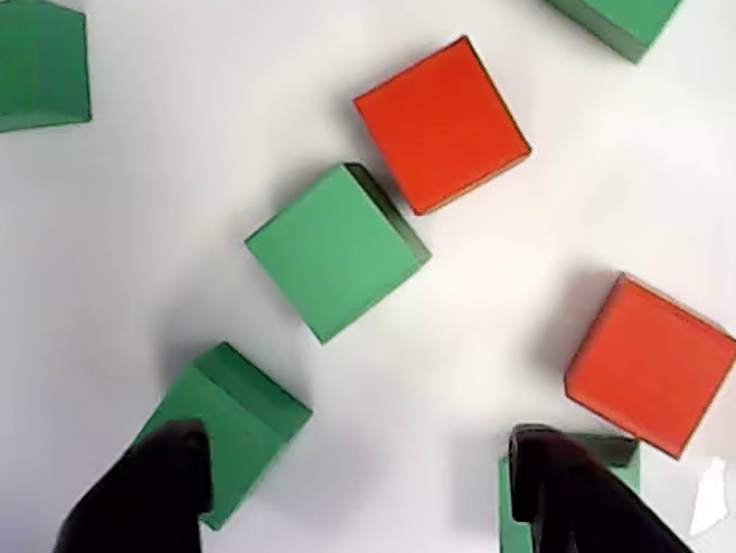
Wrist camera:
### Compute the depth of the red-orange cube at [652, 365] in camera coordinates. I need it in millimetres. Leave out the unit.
144

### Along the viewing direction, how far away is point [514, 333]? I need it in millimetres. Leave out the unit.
162

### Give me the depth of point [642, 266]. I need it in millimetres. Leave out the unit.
158

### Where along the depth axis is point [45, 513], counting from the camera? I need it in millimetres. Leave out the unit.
179

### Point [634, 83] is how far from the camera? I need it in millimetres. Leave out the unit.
156

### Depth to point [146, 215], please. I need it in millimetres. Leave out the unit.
168

